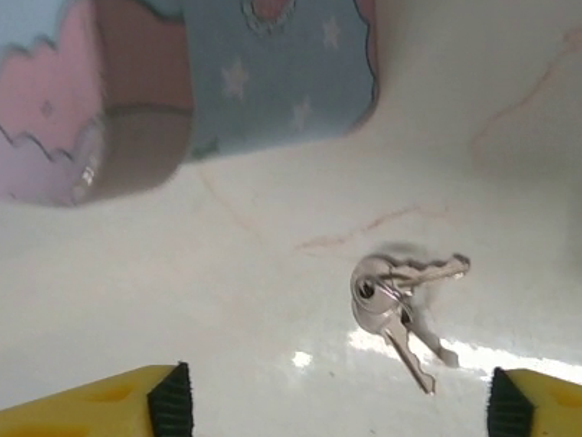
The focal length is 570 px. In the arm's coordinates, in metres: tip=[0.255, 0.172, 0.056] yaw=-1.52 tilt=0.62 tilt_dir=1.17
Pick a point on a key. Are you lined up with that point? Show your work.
Key: at (396, 305)
Going straight down, the gripper lands at: (445, 303)
Offset right in the picture ≈ -0.013 m
Offset up in the picture ≈ -0.003 m
Picture right, in the arm's axes = (cos(yaw), sin(yaw)) = (cos(-1.52), sin(-1.52)) = (0.051, -0.999)
Picture up, in the arm's axes = (-sin(yaw), cos(yaw)) = (0.999, 0.051)
Move = offset right * picture right + offset up * picture up = -0.013 * (0.051, -0.999) + (-0.003) * (0.999, 0.051) = (-0.004, 0.013) m
Target = tip + move = (0.255, 0.172) + (-0.004, 0.013) = (0.251, 0.185) m
Length of the move = sqrt((-0.004)^2 + 0.013^2) = 0.014 m
Lined up (within 0.02 m)? 0.014 < 0.02, so yes
